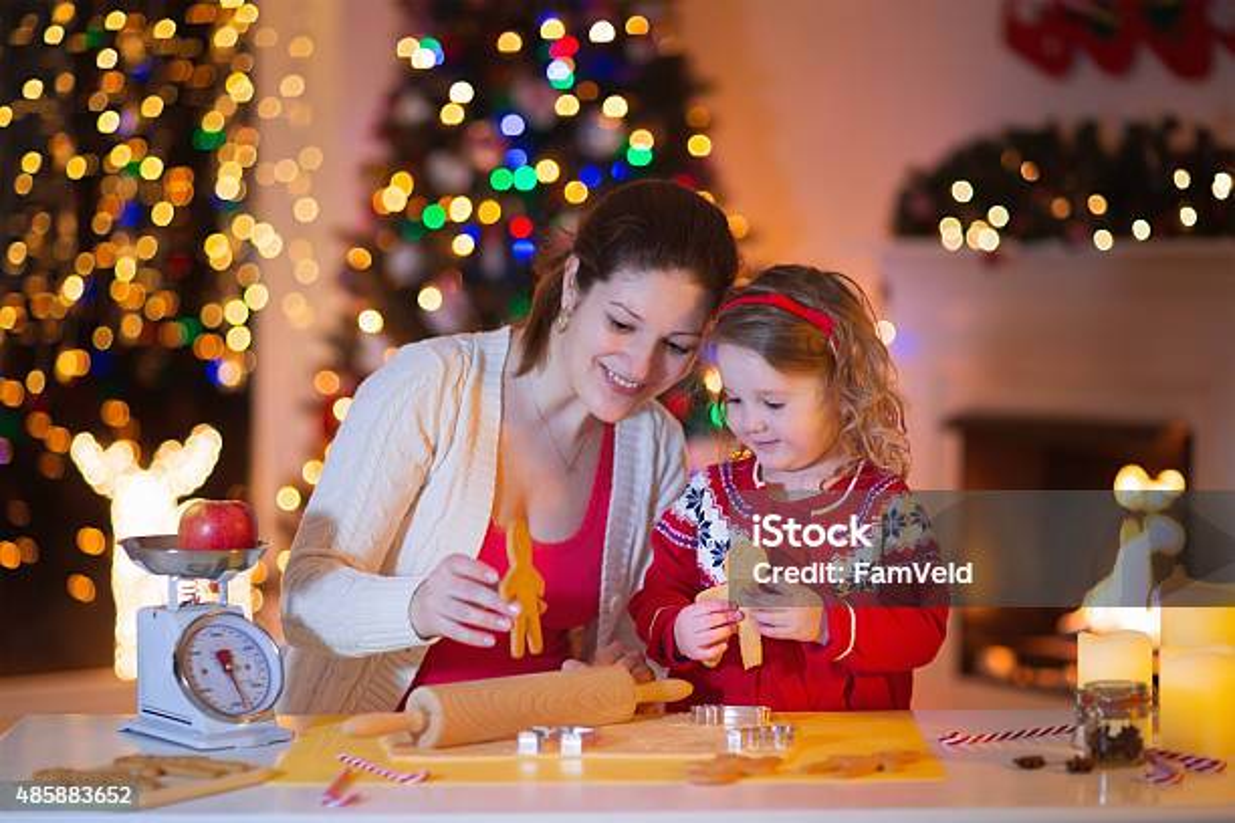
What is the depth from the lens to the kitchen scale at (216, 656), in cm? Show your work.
Edges: (176, 535), (176, 744)
True size across the view ≈ 24.6 cm
Apparent size = 744 - 535 = 209 px
Focal length ≈ 1830 px
Distance from the camera = focal length × true size / apparent size = 1830 × 24.6 / 209 = 215.4 cm
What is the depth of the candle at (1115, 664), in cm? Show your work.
Edges: (1076, 660), (1154, 660)
True size across the view ≈ 9.1 cm
Apparent size = 1154 - 1076 = 78 px
Distance from the camera = focal length × true size / apparent size = 1830 × 9.1 / 78 = 213.5 cm
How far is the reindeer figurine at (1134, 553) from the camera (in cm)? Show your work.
Edges: (1161, 471), (1114, 630)
True size across the view ≈ 20.5 cm
Apparent size = √((1161 - 1114)² + (630 - 471)²) = 166 px
Distance from the camera = focal length × true size / apparent size = 1830 × 20.5 / 166 = 226.0 cm
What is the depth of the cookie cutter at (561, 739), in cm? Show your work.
Edges: (515, 741), (594, 741)
True size across the view ≈ 9.0 cm
Apparent size = 594 - 515 = 79 px
Distance from the camera = focal length × true size / apparent size = 1830 × 9.0 / 79 = 208.5 cm
